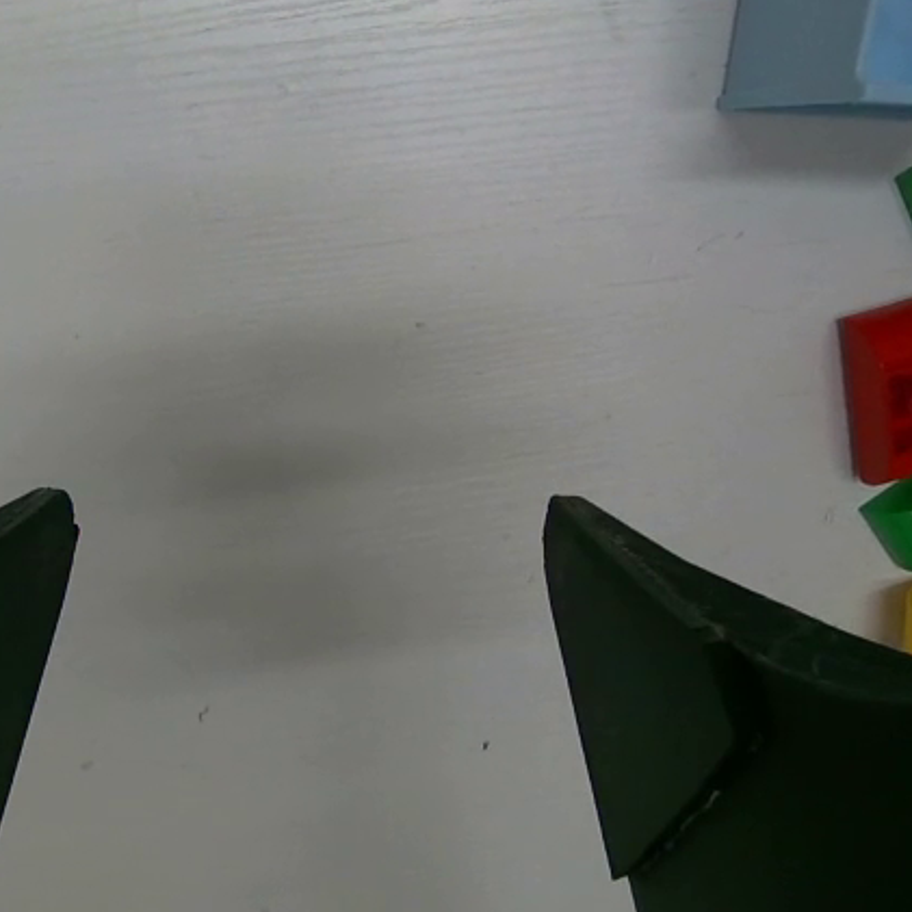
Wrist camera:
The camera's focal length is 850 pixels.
If you push the red lego at (906, 349) toward the centre of the photo, on which side of it are you, left or right?

right

Looking at a transparency of this image from its reverse side, is the red lego at (906, 349) to the right or left?

left

